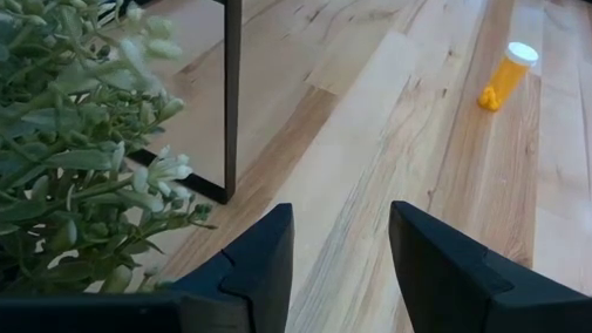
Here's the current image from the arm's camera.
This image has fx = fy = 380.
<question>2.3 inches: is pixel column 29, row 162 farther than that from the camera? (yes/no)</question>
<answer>Yes.</answer>
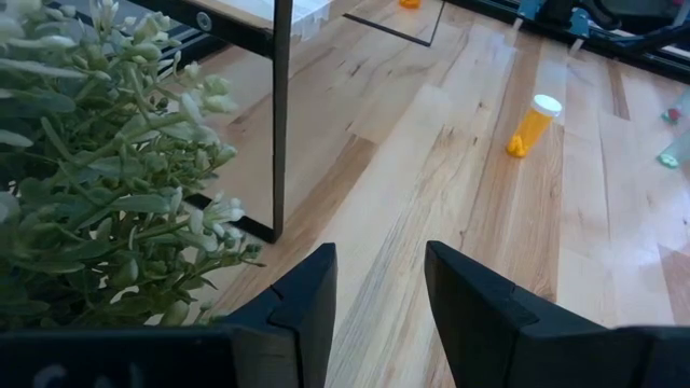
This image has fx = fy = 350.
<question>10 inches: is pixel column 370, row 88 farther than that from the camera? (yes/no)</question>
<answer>Yes.</answer>
